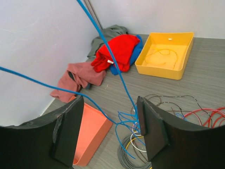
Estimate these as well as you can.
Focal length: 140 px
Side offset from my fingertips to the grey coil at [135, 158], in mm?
Right by 71 millimeters.
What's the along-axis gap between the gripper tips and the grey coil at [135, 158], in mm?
12 millimeters.
